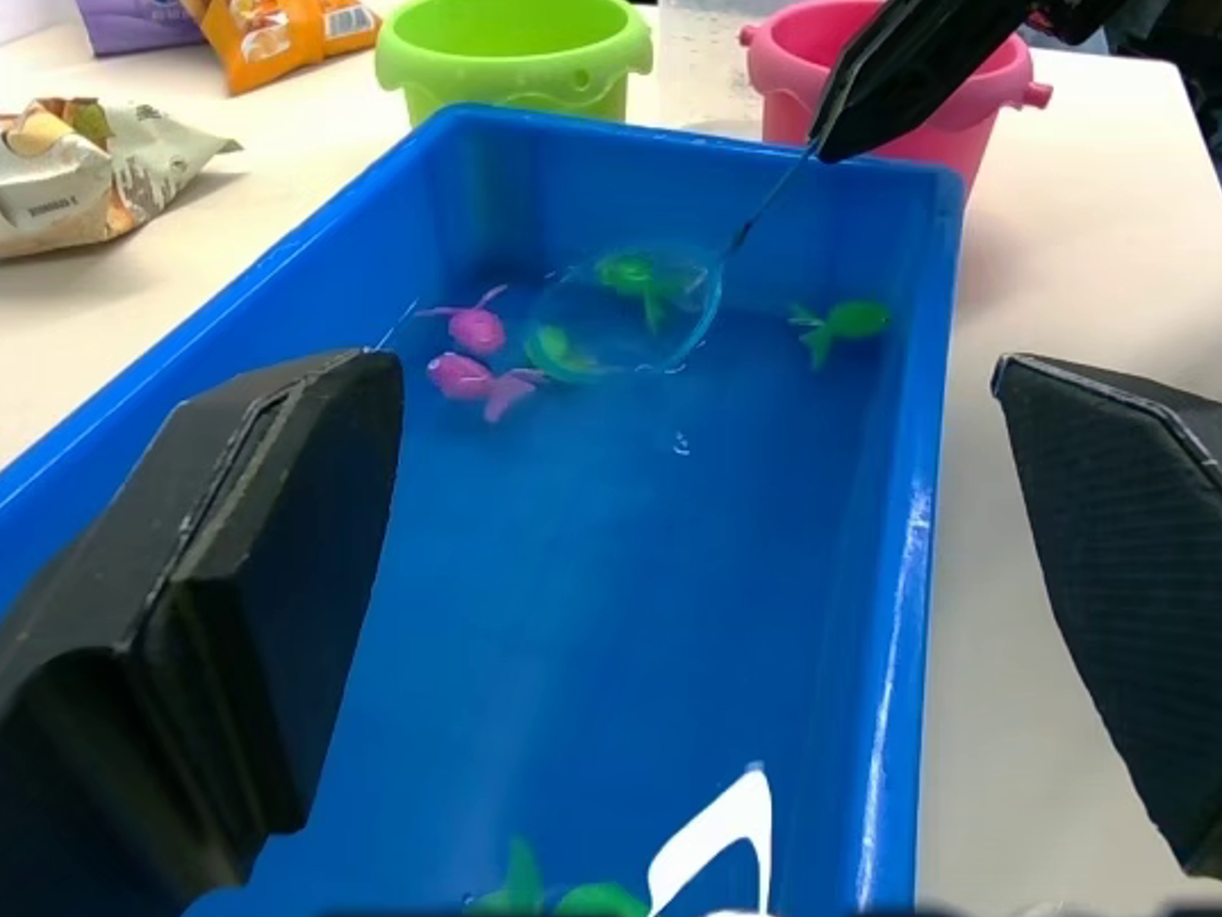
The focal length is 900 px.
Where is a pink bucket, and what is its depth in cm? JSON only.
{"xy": [777, 76], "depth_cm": 35.1}
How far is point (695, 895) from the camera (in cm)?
18.4
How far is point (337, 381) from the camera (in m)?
0.077
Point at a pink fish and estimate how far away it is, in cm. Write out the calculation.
Pixel: (458, 376)
Opposite edges: (429, 378), (520, 398)
Size in the image = √((520 − 429)² + (398 − 378)²) = 93 px
Physical size ≈ 3.2 cm
Depth = focal length × physical size / size in the image = 900 × 3.2 / 93 = 31.0 cm
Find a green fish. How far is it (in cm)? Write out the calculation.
Pixel: (859, 319)
Opposite edges: (802, 340), (875, 303)
Size in the image = √((875 − 802)² + (340 − 303)²) = 82 px
Physical size ≈ 3.0 cm
Depth = focal length × physical size / size in the image = 900 × 3.0 / 82 = 32.9 cm
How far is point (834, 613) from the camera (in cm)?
24.0
